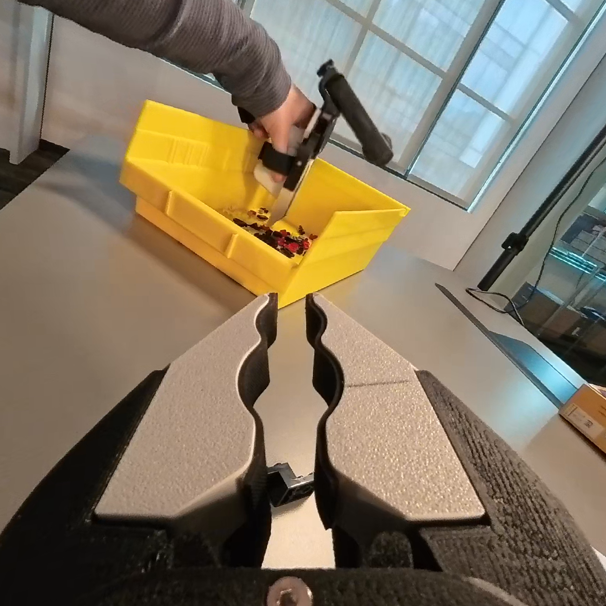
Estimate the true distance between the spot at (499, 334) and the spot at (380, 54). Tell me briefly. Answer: distance from the spot at (499, 334) to the spot at (380, 54) is roughly 2.707 metres
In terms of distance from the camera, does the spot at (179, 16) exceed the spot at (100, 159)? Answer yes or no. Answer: No.
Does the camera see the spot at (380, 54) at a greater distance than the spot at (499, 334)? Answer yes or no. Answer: Yes.
